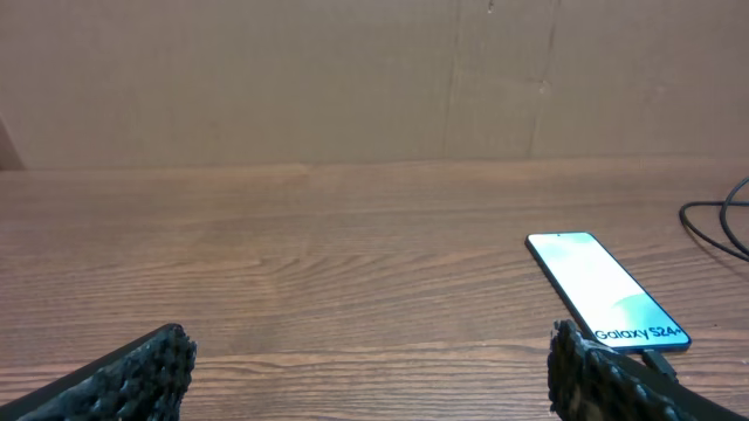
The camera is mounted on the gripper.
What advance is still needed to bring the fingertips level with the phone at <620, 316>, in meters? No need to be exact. approximately 0.18 meters
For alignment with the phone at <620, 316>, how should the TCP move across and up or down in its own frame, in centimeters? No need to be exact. right by 21 centimeters, then down by 15 centimeters
